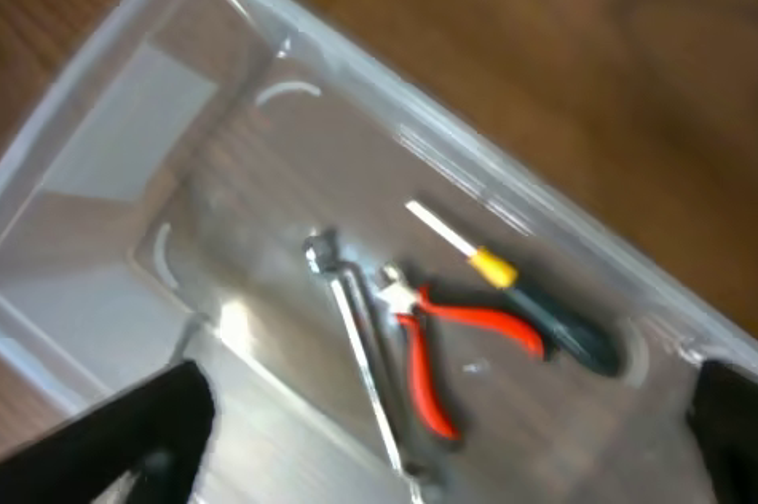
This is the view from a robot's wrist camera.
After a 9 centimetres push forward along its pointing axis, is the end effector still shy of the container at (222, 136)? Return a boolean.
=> True
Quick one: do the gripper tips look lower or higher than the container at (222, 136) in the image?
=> Lower
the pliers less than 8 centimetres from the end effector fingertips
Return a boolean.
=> False
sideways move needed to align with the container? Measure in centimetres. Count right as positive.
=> -13.4
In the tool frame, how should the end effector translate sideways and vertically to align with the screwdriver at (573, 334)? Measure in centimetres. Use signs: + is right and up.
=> [+6.8, -10.5]
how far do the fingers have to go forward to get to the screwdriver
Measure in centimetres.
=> 15.8
